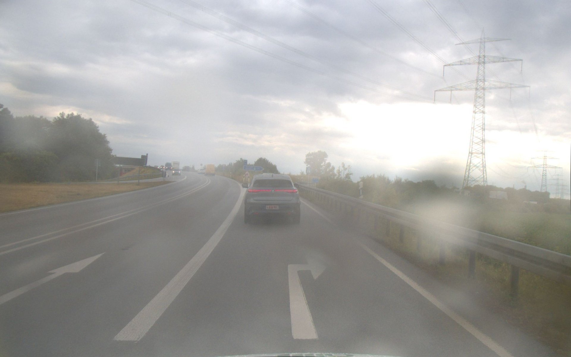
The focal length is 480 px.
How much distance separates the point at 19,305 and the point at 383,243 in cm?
750

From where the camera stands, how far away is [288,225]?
13.9 m

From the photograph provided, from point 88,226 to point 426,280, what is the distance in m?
10.2

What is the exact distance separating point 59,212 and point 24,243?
27.0 feet

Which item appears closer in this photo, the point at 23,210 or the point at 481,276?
the point at 481,276

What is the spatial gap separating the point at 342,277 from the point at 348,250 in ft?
8.44

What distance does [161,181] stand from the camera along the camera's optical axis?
192ft

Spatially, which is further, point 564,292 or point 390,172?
point 390,172

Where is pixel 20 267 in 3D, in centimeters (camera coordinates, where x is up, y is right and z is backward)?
(-139, -430, -767)

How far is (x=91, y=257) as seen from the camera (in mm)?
8752

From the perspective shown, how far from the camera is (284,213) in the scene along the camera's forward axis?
13886 mm

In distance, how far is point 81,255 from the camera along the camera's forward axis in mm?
8843

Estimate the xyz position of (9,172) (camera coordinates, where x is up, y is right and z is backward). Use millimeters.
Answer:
(394, -37942, -64808)

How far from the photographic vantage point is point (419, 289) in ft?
21.7

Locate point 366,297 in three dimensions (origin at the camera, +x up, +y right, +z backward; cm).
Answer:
(-147, 97, -608)

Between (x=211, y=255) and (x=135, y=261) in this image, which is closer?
(x=135, y=261)

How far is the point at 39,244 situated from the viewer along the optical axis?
10.0 meters

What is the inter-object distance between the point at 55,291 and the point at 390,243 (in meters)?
7.09

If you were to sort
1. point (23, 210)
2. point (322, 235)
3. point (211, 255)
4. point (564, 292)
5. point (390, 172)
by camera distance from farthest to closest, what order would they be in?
point (23, 210) → point (390, 172) → point (322, 235) → point (211, 255) → point (564, 292)

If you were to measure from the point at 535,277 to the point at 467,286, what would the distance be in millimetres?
1068

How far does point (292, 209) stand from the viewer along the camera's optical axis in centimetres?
1390

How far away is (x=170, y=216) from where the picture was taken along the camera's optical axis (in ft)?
55.1

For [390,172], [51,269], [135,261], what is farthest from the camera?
[390,172]
